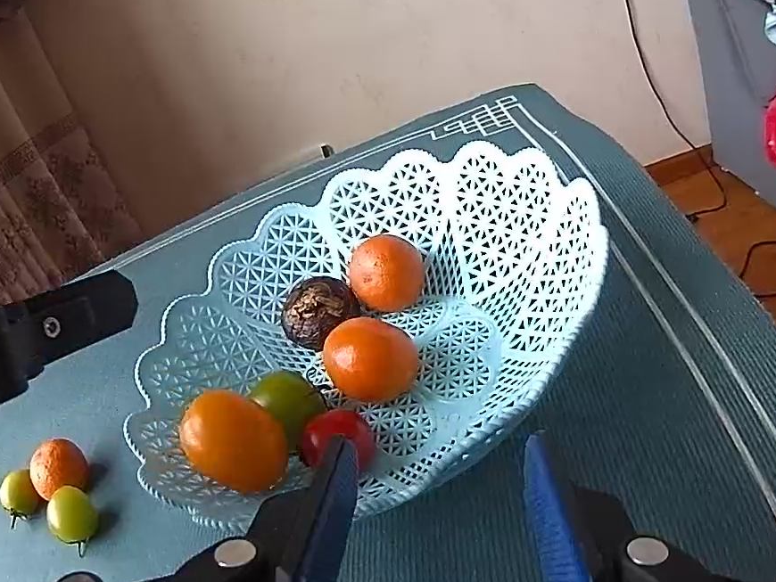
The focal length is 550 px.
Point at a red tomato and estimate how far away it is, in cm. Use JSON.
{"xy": [339, 422], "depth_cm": 20.7}
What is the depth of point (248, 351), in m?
0.275
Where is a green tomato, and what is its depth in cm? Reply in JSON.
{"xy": [71, 514], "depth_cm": 22.0}
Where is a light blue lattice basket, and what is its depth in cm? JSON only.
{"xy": [513, 245], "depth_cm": 26.0}
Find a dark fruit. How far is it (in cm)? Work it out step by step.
Location: (319, 301)
Opposite edges: (287, 335), (345, 284)
Apparent size = sqrt((345 - 287)^2 + (335 - 284)^2) = 77 px
Real size: about 4.0 cm
Depth = focal length * real size / apparent size = 550 * 4.0 / 77 = 28.6 cm
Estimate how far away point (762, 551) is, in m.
0.138
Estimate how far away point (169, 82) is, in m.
1.232
